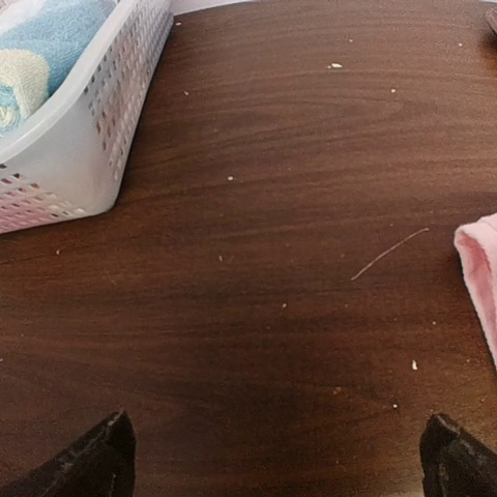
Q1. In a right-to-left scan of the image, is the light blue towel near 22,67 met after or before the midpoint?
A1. after

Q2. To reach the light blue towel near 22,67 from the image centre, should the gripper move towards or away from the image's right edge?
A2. away from

